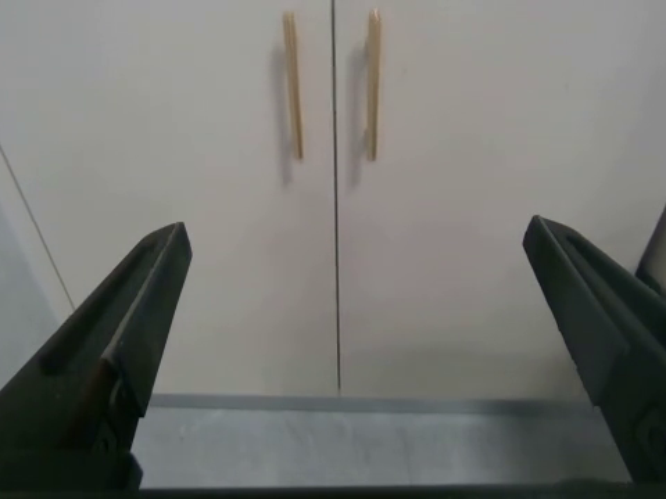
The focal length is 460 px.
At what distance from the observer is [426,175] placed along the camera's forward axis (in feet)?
1.696

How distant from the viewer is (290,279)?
609mm

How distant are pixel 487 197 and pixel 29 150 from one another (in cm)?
53.0

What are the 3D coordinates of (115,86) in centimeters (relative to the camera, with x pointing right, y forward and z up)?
(-22.5, 46.8, 17.0)

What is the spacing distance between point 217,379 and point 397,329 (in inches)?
12.06

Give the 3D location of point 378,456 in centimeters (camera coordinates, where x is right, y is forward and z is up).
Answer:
(7.8, 76.4, -35.2)

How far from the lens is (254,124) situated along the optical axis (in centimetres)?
48.7

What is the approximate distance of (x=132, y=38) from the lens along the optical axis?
44.0cm

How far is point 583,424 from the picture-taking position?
2.628 ft

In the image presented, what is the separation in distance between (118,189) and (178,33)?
0.200m

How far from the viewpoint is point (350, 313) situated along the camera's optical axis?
64.4 cm

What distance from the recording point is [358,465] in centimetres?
75.6

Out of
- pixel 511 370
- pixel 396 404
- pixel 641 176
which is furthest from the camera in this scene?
pixel 396 404

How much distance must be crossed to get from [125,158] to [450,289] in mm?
436

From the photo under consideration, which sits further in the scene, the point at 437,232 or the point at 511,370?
the point at 511,370

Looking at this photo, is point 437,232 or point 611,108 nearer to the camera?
point 611,108

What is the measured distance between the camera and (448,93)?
46.4 centimetres

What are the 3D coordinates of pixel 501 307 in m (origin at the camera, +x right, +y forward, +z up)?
(0.234, 0.629, -0.080)

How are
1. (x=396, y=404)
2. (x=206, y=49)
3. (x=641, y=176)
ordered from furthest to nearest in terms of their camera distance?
(x=396, y=404), (x=641, y=176), (x=206, y=49)

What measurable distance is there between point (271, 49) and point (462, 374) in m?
0.545

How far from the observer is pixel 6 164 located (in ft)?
1.717

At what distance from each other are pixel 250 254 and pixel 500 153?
1.060 feet

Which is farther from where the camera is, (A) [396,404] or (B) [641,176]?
(A) [396,404]
